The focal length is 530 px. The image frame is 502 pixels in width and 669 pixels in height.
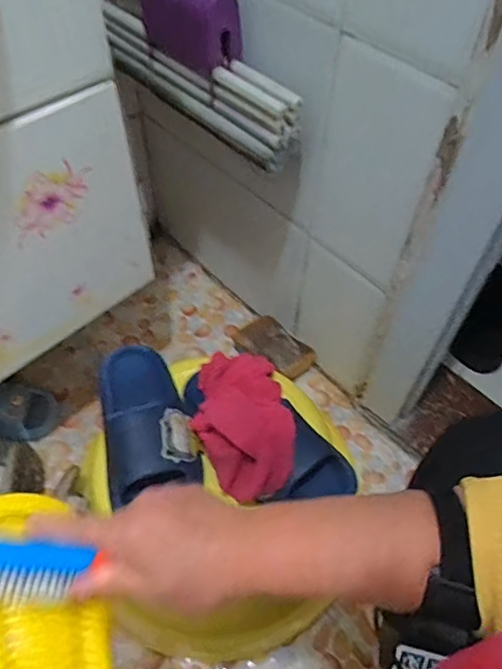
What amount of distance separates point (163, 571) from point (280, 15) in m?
0.597

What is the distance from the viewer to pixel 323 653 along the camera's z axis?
735mm

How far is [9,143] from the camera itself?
1.651 feet

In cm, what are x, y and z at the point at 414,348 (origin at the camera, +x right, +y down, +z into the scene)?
(23.1, 2.0, 75.0)

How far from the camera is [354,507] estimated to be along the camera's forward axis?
14.01 inches

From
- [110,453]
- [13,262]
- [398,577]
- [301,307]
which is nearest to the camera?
[398,577]

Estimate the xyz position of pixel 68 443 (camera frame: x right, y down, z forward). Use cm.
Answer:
(-31.0, 18.5, 90.3)

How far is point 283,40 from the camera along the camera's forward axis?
63.1 cm

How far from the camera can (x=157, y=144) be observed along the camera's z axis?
0.986 metres

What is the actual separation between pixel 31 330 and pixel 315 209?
16.28 inches

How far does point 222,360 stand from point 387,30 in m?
0.446

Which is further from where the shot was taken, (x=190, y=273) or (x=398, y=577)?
(x=190, y=273)

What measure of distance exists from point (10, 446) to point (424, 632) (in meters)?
0.665

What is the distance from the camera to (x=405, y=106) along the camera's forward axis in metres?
0.533

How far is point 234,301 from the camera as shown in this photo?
3.532 ft

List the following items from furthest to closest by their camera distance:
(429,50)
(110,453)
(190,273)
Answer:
(190,273)
(110,453)
(429,50)

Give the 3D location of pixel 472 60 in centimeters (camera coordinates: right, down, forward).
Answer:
(19.2, -23.8, 46.0)

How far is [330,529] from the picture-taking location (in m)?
0.345

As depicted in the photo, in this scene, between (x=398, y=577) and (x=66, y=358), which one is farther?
(x=66, y=358)

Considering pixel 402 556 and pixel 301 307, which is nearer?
pixel 402 556

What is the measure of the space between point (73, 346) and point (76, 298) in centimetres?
33.4

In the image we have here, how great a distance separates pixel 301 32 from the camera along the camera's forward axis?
606 mm

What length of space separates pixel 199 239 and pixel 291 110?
1.543 feet
